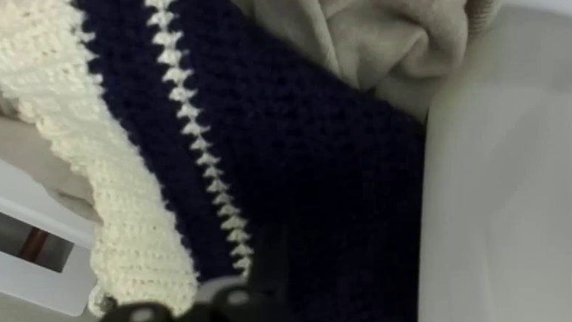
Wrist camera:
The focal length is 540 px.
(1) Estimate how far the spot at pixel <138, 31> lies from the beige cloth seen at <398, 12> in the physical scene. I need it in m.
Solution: 0.106 m
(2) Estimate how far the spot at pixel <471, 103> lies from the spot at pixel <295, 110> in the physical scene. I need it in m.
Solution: 0.077 m
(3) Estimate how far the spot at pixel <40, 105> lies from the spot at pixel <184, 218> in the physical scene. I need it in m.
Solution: 0.079 m
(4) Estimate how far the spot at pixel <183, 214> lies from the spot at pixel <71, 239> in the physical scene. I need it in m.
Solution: 0.462 m
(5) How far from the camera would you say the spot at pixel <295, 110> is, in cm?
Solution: 21.0 cm
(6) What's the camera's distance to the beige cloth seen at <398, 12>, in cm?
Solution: 23.0 cm
